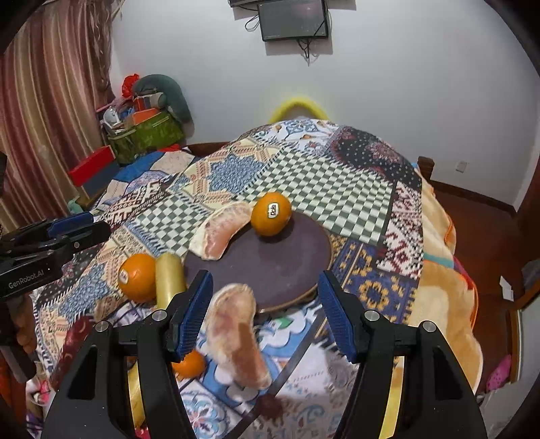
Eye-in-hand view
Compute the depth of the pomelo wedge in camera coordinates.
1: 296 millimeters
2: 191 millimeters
1
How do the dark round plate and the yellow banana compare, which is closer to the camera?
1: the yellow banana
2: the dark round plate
1
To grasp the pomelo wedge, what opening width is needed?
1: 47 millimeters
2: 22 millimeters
1
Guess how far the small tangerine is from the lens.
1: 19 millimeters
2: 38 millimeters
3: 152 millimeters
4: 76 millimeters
3
